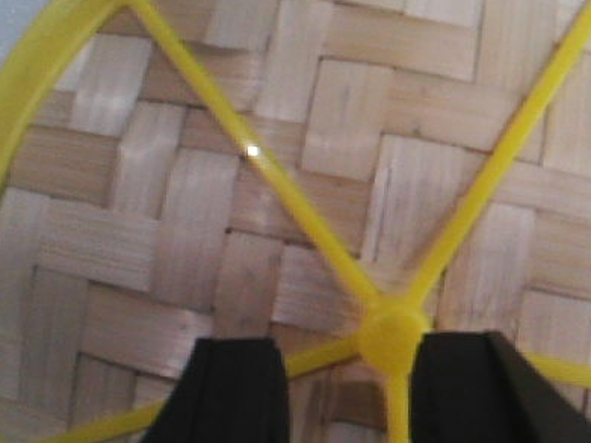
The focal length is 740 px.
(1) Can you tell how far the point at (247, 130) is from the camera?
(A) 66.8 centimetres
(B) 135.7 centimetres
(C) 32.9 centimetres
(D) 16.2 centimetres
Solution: (D)
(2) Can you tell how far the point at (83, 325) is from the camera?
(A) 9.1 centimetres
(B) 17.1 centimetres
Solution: (B)
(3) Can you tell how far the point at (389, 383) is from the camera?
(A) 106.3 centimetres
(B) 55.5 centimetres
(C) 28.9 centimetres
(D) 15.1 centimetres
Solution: (D)
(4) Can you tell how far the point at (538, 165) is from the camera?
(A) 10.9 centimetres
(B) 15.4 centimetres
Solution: (B)
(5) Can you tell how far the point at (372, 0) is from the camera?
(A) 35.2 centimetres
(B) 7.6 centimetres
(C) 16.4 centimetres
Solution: (C)
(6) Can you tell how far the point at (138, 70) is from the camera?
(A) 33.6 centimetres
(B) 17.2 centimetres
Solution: (B)
